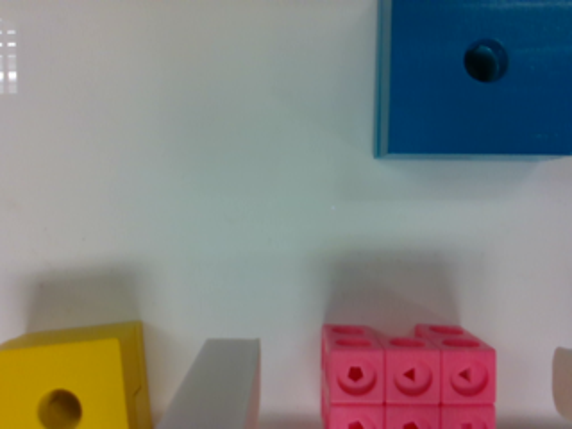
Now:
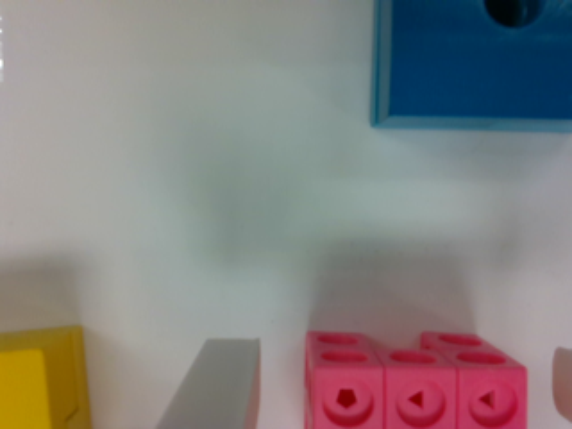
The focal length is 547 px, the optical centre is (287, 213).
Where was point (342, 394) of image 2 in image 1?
[352, 370]
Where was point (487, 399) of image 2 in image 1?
[464, 374]
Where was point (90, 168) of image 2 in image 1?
[146, 193]
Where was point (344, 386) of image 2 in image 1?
[353, 365]
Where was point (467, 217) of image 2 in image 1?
[452, 230]
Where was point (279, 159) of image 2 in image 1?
[299, 185]
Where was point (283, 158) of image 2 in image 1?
[302, 183]
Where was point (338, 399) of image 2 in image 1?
[349, 374]
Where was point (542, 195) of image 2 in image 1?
[513, 212]
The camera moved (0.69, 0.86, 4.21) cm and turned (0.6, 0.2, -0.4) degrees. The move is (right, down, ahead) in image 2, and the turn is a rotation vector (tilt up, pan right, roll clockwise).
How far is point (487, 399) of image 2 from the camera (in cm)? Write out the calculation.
Same point in image 1: (464, 374)
Lens distortion: small
Corrected for the turn = (464, 374) rotated by (-0.6, -0.2, 0.4) degrees = (461, 381)
Parallax in x = 461 - 487 = -26 px
Pixels from centre = 461 - 287 = 174 px
Depth = (focal length * move right - pixels from centre * move ahead) / parallax = (547 * 0.69 - 174 * 4.21) / (-26) = (377.43 - 732.54) / (-26) = -355.11 / (-26) = 13.7 cm
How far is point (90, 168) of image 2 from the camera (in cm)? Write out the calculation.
Same point in image 1: (146, 193)
Lens distortion: small
Corrected for the turn = (146, 193) rotated by (-0.6, -0.2, 0.4) degrees = (144, 198)
Parallax in x = 144 - 90 = 54 px
Pixels from centre = 144 - 287 = -143 px
Depth = (focal length * move right - pixels from centre * move ahead) / parallax = (547 * 0.69 - (-143) * 4.21) / 54 = (377.43 - (-602.03)) / 54 = 979.46 / 54 = 18.1 cm
